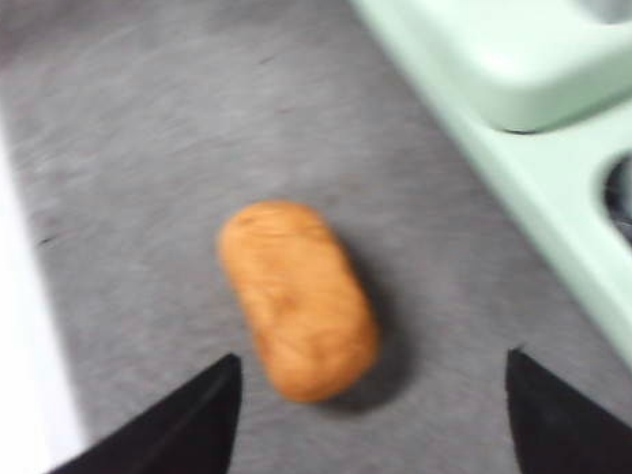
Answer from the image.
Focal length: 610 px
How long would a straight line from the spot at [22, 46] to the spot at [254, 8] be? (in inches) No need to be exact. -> about 6 inches
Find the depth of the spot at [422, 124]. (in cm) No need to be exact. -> about 33 centimetres
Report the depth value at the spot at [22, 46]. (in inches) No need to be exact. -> about 16 inches
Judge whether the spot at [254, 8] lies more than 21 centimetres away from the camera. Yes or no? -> yes
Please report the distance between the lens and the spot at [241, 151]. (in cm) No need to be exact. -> about 33 centimetres
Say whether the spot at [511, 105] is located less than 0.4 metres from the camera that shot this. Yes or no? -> yes
